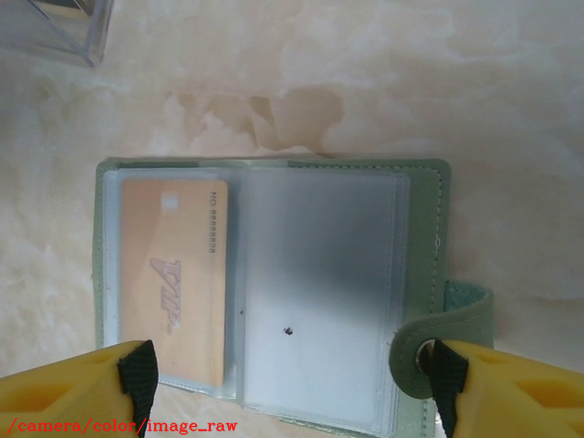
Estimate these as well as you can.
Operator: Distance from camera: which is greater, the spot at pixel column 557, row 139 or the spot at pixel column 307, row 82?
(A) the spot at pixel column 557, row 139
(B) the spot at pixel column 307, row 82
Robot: B
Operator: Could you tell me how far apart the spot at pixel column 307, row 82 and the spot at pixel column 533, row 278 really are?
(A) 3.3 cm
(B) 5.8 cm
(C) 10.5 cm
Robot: C
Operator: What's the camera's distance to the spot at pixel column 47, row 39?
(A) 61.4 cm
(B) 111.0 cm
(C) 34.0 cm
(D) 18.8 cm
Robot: D
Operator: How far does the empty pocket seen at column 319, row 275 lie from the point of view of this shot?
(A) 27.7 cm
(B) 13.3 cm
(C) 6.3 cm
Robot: B
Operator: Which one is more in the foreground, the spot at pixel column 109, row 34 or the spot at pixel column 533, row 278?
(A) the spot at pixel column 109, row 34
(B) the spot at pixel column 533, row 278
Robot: B
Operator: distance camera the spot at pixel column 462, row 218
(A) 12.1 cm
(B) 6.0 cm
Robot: A
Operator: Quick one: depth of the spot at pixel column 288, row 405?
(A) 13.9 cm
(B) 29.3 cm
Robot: A
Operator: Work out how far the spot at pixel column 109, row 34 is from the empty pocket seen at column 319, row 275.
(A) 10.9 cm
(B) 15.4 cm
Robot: B
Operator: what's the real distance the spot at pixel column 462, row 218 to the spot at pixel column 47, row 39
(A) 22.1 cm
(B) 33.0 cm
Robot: A
